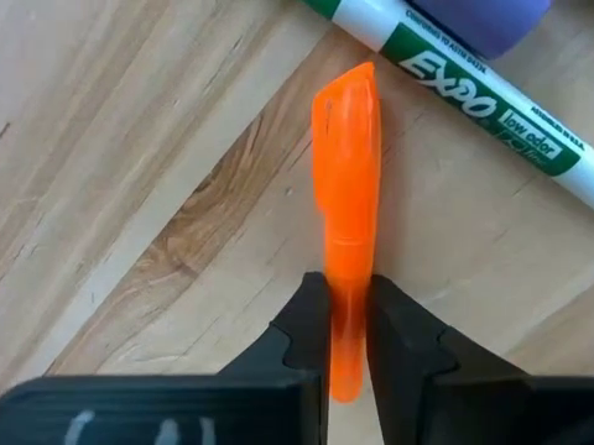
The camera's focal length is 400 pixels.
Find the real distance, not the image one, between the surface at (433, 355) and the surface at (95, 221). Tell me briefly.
Estimated: 81 mm.
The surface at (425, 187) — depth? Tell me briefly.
Close to 81 mm.
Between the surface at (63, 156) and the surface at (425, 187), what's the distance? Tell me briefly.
Roughly 80 mm in a straight line.
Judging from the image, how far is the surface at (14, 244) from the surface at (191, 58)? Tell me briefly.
~66 mm
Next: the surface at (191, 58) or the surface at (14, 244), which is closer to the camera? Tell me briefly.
It looks like the surface at (191, 58) is nearer.
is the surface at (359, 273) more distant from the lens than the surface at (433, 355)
Yes.
